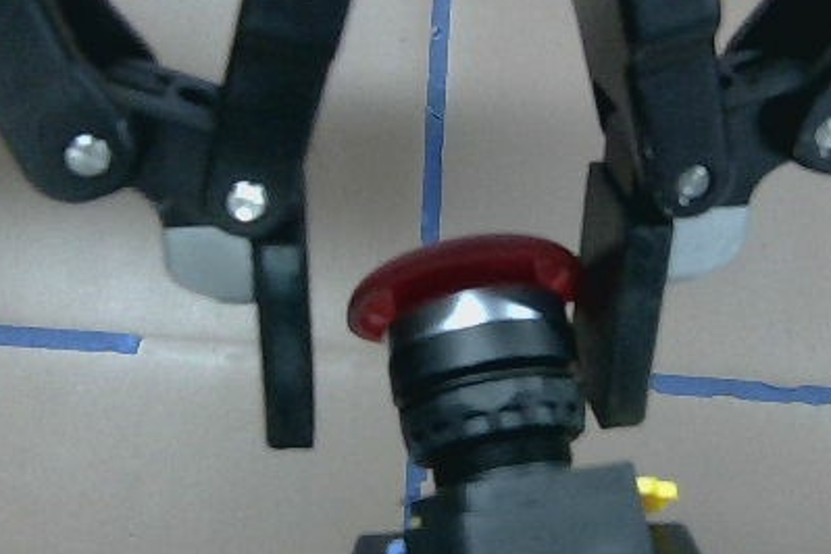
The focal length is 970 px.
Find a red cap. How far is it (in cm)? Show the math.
Location: (425, 275)
Opposite edges: (351, 303), (573, 257)
Span in the image = √((573 - 351)² + (303 - 257)²) = 227 px
Actual span ≈ 3.7 cm
Depth = focal length × actual span / span in the image = 970 × 3.7 / 227 = 15.8 cm
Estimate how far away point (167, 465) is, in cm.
45.2
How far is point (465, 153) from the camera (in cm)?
51.9
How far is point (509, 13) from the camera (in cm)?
55.1
